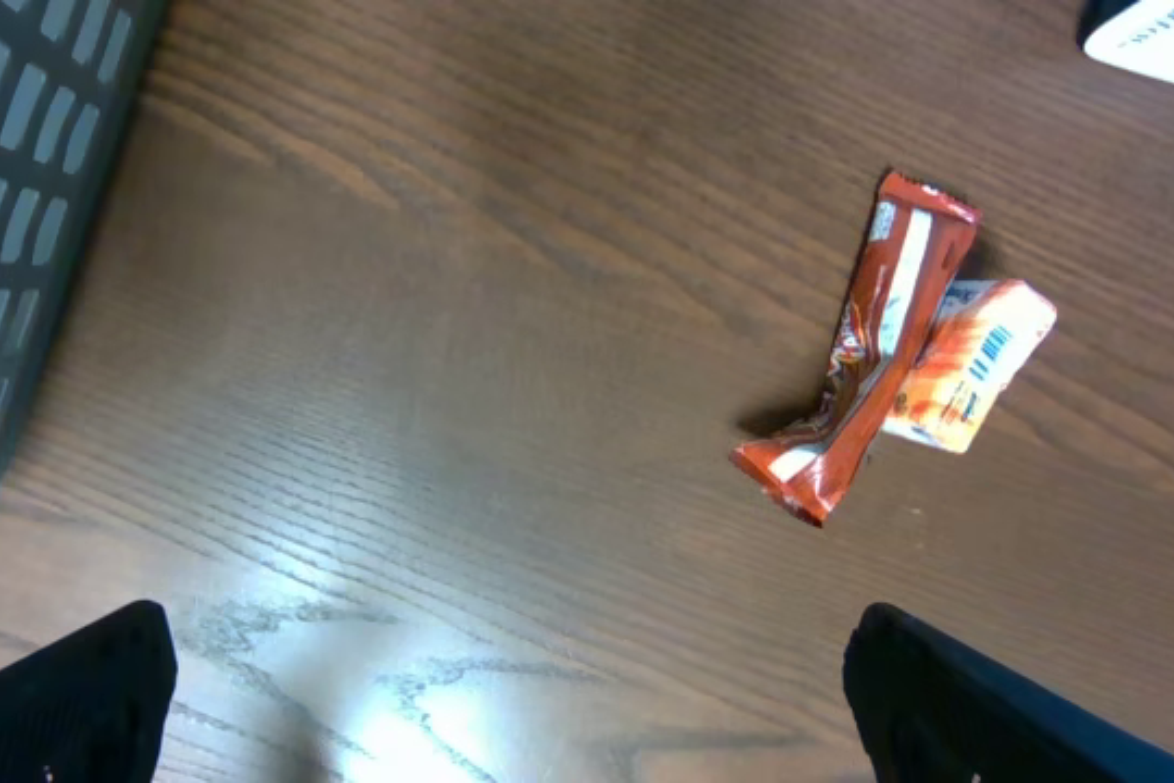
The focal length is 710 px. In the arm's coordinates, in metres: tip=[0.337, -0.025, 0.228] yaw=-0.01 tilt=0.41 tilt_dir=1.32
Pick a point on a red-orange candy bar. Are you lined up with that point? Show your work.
Red-orange candy bar: pixel (803, 464)
Going straight down, the gripper lands at: (452, 434)
Offset right in the picture ≈ 0.154 m
Offset up in the picture ≈ -0.010 m
Picture right, in the arm's axes = (cos(yaw), sin(yaw)) = (cos(-0.01), sin(-0.01)) = (1.000, -0.010)
Picture up, in the arm's axes = (-sin(yaw), cos(yaw)) = (0.010, 1.000)
Move = offset right × picture right + offset up × picture up = 0.154 × (1.000, -0.010) + (-0.010) × (0.010, 1.000) = (0.154, -0.012) m
Goal = tip + move = (0.337, -0.025) + (0.154, -0.012) = (0.491, -0.037) m
Length of the move = √(0.154² + (-0.012)²) = 0.154 m
Lined up (within 0.02 m)? 0.154 ≥ 0.02, so no
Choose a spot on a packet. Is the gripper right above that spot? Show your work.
Packet: pixel (992, 325)
Going straight down, the gripper lands at: (452, 434)
Offset right in the picture ≈ 0.226 m
Offset up in the picture ≈ 0.051 m
Picture right, in the arm's axes = (cos(yaw), sin(yaw)) = (cos(-0.01), sin(-0.01)) = (1.000, -0.010)
Picture up, in the arm's axes = (-sin(yaw), cos(yaw)) = (0.010, 1.000)
Move = offset right × picture right + offset up × picture up = 0.226 × (1.000, -0.010) + 0.051 × (0.010, 1.000) = (0.227, 0.049) m
Goal = tip + move = (0.337, -0.025) + (0.227, 0.049) = (0.564, 0.024) m
Length of the move = √(0.227² + 0.049²) = 0.232 m
Lined up (within 0.02 m)? 0.232 ≥ 0.02, so no
